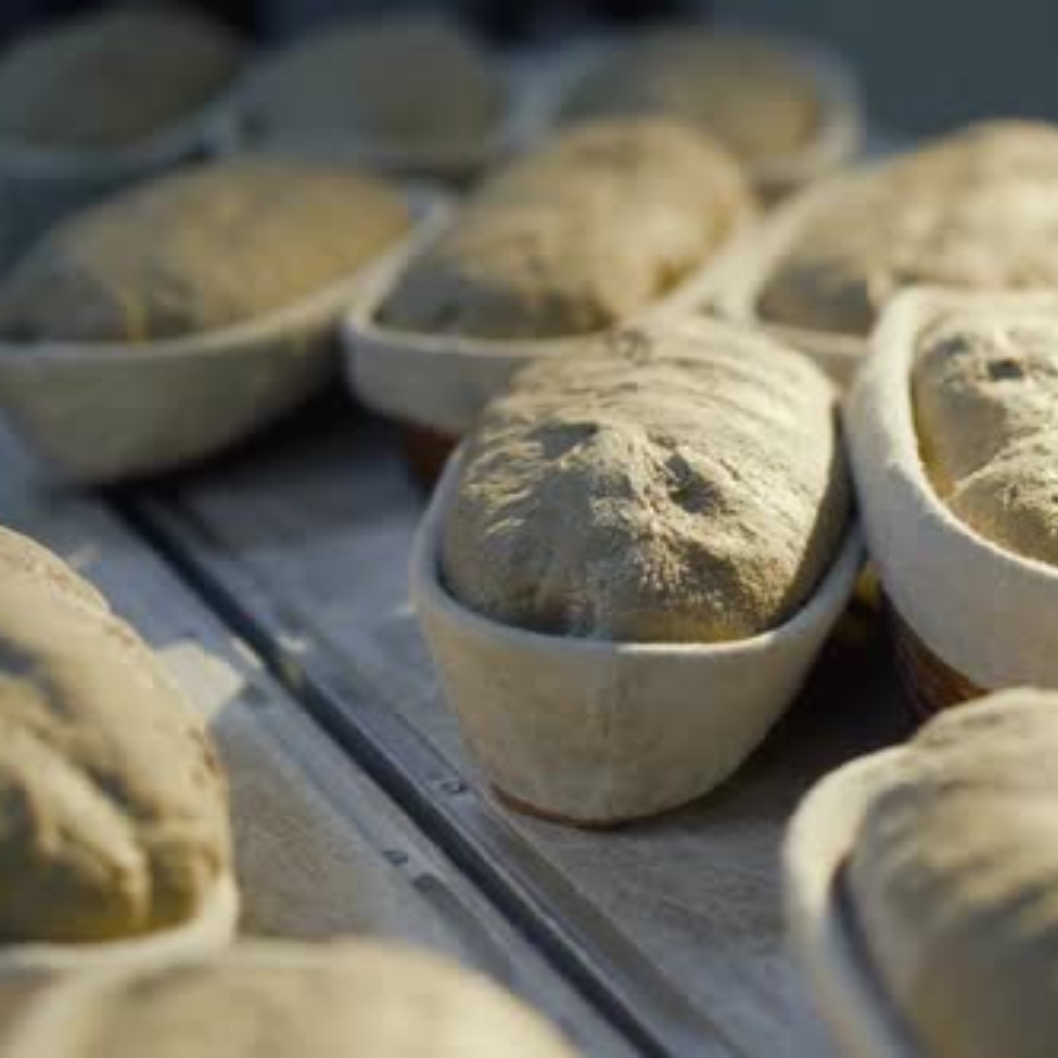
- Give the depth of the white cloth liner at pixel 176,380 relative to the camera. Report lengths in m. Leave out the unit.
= 1.42
